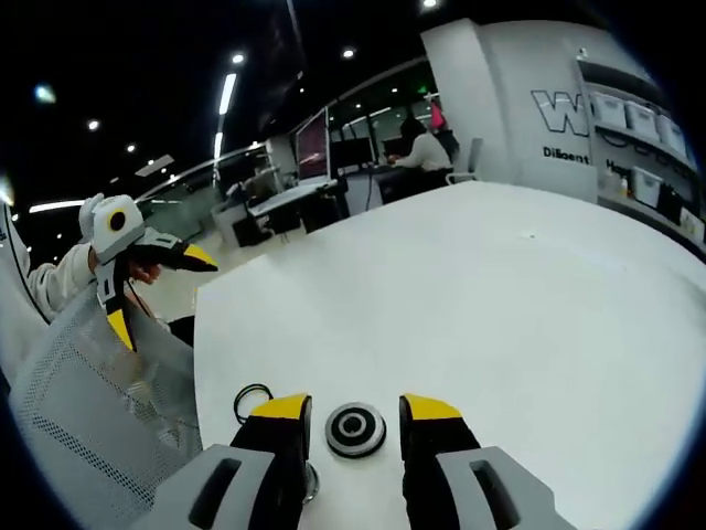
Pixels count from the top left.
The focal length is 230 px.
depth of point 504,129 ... 1.50 m
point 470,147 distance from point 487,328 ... 2.38 m
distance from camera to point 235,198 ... 3.27 m
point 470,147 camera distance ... 1.85 m
